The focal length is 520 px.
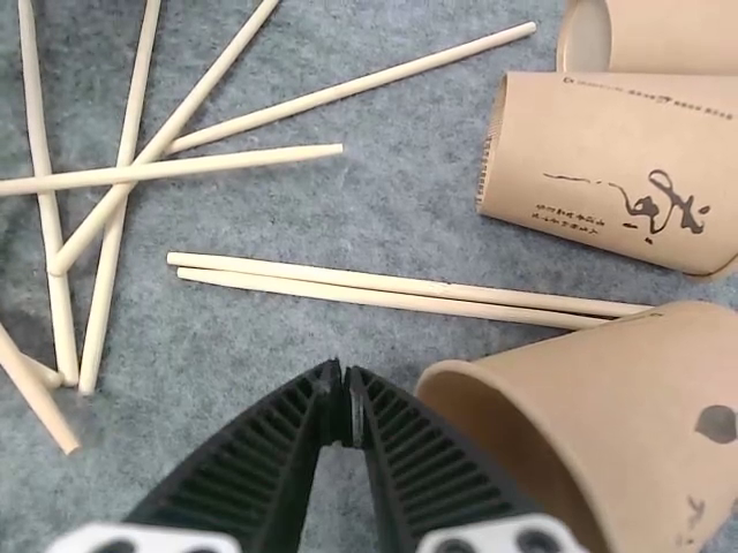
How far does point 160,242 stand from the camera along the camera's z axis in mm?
188

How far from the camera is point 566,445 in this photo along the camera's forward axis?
0.101m

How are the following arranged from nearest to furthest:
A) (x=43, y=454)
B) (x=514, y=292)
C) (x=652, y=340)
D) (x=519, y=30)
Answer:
(x=652, y=340)
(x=43, y=454)
(x=514, y=292)
(x=519, y=30)

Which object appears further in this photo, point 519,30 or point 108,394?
point 519,30

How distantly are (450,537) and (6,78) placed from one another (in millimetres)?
243

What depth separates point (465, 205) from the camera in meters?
0.212

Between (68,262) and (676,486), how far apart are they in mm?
188

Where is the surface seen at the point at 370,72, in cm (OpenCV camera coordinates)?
(-0.4, -9.5, 24.1)

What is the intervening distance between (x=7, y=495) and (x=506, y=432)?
0.484ft

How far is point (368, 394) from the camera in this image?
0.121 m

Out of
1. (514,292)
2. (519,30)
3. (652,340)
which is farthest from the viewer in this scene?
(519,30)

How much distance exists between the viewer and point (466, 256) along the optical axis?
0.663 feet

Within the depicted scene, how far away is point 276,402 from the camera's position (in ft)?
0.370

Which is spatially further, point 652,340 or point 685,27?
point 685,27

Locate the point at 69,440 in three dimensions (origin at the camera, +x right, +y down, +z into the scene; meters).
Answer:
(-0.090, 0.048, 0.151)

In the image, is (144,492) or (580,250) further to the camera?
(580,250)

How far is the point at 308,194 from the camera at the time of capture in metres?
0.205

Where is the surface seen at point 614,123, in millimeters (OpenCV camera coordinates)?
(73, -48, 163)

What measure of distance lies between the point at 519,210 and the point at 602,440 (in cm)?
9.7

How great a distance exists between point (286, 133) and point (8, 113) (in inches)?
4.25

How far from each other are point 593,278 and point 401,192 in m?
0.083

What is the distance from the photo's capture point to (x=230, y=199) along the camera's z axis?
19.9 centimetres

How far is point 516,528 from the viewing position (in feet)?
0.242
